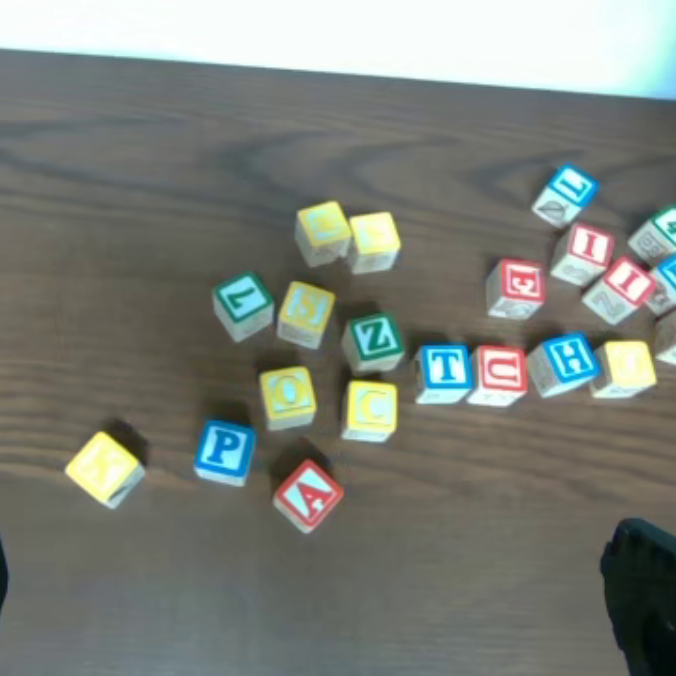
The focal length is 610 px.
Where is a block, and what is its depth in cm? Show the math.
Position in the image: (104, 470)
Edge pixels: (88, 491), (123, 449)
Span in the image = √((123 - 88)² + (491 - 449)²) = 55 px
Real span ≈ 2.9 cm
Distance = focal length · real span / span in the image = 610 · 2.9 / 55 = 32.2 cm
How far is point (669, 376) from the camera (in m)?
0.43
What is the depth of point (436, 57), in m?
0.51
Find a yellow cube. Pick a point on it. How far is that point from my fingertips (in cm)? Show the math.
Where the fingertips would meet: at (293, 554), depth ≈ 9.5 cm
Yellow cube: at (288, 395), depth ≈ 37.2 cm
Forward = object depth - fingertip depth = 37.2 - 9.5 = 27.7 cm
Right of the fingertips ≈ -0.6 cm
Down from the fingertips ≈ 0.1 cm
Straight-line distance = √(forward² + right² + down²) = √(27.7² + (-0.6)² + 0.1²) = 27.7 cm
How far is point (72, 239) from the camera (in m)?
0.44
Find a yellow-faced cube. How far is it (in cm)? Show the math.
Position in the image: (372, 397)
Edge pixels: (369, 382), (369, 440)
Span in the image = 440 - 382 = 58 px
Real span ≈ 3.6 cm
Distance = focal length · real span / span in the image = 610 · 3.6 / 58 = 37.9 cm
